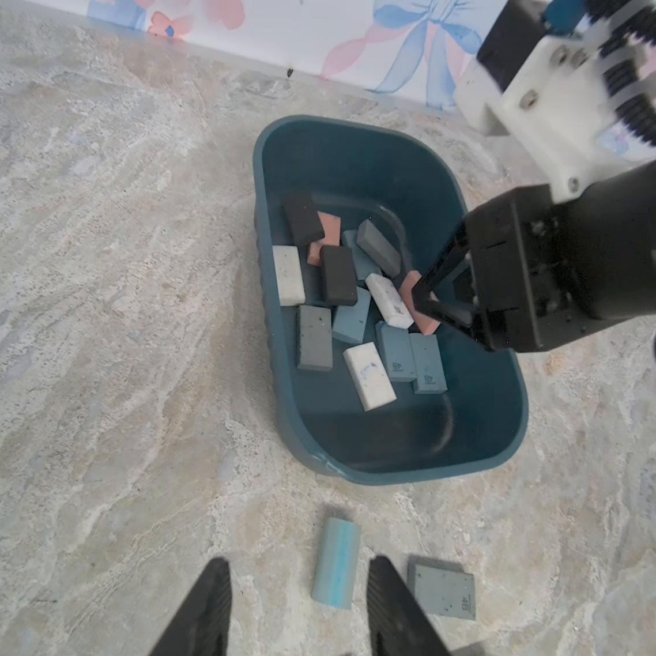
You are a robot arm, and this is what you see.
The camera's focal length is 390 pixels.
Tell me which is closer to the gripper's fingertips, the dark eraser @ 300,207 or the light blue eraser @ 334,577. the light blue eraser
State whether the pink eraser @ 330,222 appears to the left or right of the gripper in the photo. right
Relative to the light blue eraser @ 334,577, is the pink eraser @ 330,222 up or down in the image? up
